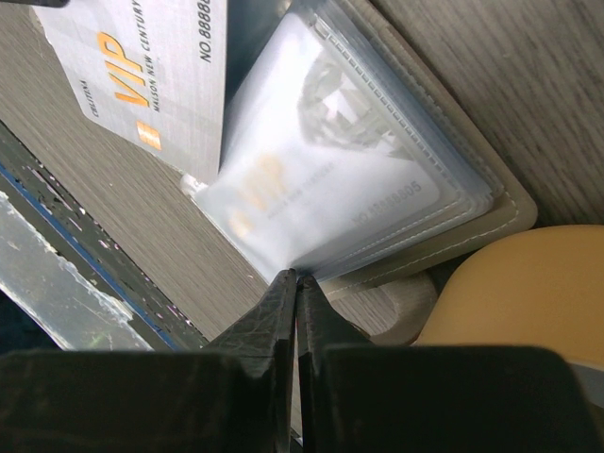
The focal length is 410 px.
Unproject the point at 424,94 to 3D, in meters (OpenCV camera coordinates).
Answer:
(0.028, -0.030, 0.093)

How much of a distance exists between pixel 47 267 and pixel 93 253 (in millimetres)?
132

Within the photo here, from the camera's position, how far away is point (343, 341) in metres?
0.084

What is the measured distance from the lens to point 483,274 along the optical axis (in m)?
0.094

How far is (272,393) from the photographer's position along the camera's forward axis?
5.1 centimetres

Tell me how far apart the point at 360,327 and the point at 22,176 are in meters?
0.264

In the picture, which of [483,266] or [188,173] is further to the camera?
[188,173]

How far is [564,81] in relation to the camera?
7.9cm

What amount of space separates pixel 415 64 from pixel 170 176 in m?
0.123

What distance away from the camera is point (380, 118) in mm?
91

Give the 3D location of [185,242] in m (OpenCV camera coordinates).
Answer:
(-0.060, 0.008, 0.212)

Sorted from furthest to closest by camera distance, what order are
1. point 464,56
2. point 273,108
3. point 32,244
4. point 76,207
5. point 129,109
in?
point 32,244 → point 76,207 → point 129,109 → point 273,108 → point 464,56

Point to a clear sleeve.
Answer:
[352, 142]

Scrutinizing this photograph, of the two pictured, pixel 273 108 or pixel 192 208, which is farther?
pixel 192 208

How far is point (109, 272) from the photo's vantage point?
0.308 meters

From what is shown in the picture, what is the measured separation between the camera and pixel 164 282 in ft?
0.859

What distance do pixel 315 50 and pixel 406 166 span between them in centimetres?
3.3

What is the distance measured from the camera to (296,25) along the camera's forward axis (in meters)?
0.089
